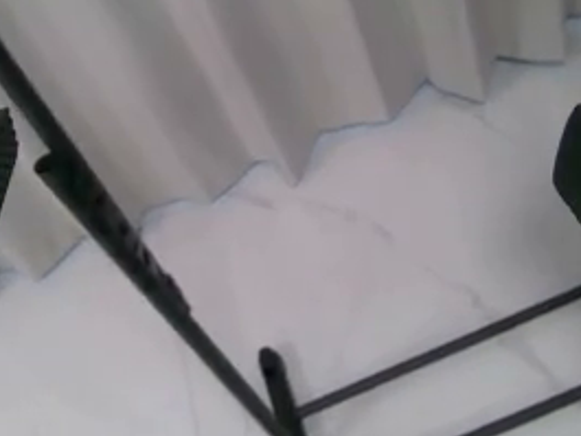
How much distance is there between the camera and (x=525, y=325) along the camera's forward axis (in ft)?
3.888

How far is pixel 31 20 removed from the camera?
3.804ft

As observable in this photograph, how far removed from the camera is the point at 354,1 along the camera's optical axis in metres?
1.286

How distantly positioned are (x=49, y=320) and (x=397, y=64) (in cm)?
89.1

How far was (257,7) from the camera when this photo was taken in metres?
1.275

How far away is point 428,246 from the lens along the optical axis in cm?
132.8

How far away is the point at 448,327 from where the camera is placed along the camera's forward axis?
122.2 centimetres

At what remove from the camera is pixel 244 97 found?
1364 millimetres

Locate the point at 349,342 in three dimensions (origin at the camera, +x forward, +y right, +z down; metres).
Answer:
(1.256, 0.098, 0.211)

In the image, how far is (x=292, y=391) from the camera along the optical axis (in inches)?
48.43

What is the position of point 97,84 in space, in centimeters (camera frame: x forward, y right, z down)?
(129.0, -36.0, -24.9)

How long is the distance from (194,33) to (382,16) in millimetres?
368

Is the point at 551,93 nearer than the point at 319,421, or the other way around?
the point at 319,421

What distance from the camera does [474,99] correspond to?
1486mm

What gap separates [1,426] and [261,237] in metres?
0.614

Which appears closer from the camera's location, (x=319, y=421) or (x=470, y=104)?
(x=319, y=421)

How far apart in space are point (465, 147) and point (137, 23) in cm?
68.5

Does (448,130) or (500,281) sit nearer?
(500,281)

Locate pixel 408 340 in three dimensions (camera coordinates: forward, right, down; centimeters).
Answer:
(122.6, 19.3, 20.1)

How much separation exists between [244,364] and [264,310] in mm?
113

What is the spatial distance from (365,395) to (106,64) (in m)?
0.721
